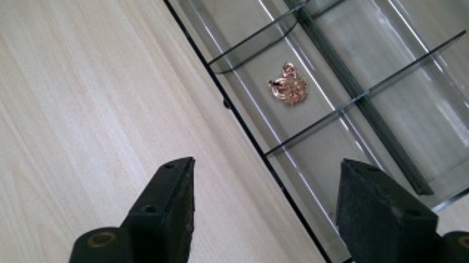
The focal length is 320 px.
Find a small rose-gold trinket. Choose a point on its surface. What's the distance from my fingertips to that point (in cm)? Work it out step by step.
Where the fingertips would meet: at (260, 176), depth ≈ 11.2 cm
Small rose-gold trinket: at (289, 86), depth ≈ 19.3 cm
Forward = object depth - fingertip depth = 19.3 - 11.2 = 8.1 cm
Right of the fingertips ≈ 2.4 cm
Down from the fingertips ≈ -5.0 cm
Straight-line distance = sqrt(forward^2 + right^2 + down^2) = sqrt(8.1^2 + 2.4^2 + (-5.0)^2) = 9.8 cm
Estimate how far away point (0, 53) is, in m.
0.225
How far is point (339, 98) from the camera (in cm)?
18.9
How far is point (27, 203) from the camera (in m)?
0.211
